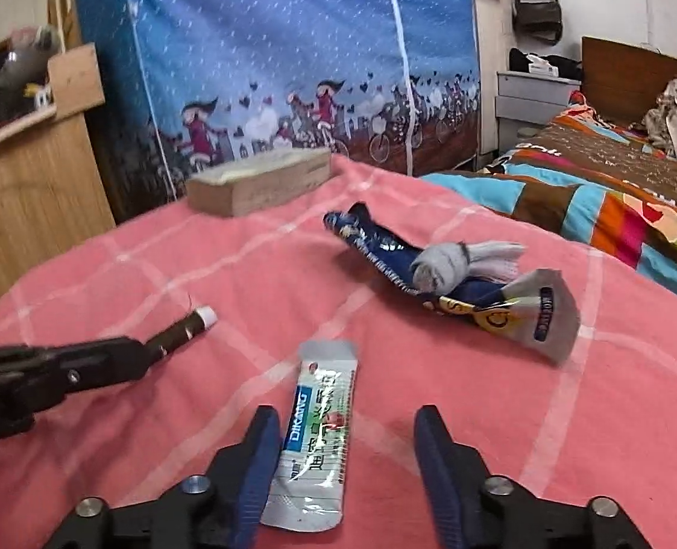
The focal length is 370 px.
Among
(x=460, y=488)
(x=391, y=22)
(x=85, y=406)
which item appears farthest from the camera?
(x=391, y=22)

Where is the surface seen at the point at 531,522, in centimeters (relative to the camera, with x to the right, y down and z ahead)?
(3.9, 4.8, 5.5)

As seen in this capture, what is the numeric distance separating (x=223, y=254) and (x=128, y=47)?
660 millimetres

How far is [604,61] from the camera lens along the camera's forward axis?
4.836 ft

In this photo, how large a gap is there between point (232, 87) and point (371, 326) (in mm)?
748

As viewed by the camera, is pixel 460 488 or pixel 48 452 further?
pixel 48 452

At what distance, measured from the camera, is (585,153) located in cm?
91.3

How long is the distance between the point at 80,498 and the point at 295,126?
884 millimetres

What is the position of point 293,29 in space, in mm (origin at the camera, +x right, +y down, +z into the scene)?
(-108, -599, 753)

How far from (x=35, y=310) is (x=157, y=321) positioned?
0.436 feet

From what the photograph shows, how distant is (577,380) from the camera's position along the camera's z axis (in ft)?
0.40

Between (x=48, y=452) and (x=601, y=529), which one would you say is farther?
(x=48, y=452)

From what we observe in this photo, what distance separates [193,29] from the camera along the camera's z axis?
61.1 centimetres

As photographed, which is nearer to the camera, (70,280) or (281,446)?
(281,446)

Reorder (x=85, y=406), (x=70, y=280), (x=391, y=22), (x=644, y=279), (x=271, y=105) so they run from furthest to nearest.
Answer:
(x=391, y=22), (x=271, y=105), (x=70, y=280), (x=644, y=279), (x=85, y=406)

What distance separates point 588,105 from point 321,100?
1.64 metres

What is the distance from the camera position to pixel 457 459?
0.265ft

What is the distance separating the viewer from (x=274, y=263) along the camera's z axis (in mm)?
228

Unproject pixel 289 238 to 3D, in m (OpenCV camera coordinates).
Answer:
(-0.034, -0.026, 0.259)

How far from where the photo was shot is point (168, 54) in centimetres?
60.6

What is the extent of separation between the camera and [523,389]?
12.4 cm

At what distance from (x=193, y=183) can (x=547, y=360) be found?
333mm

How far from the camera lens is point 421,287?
16.2 cm
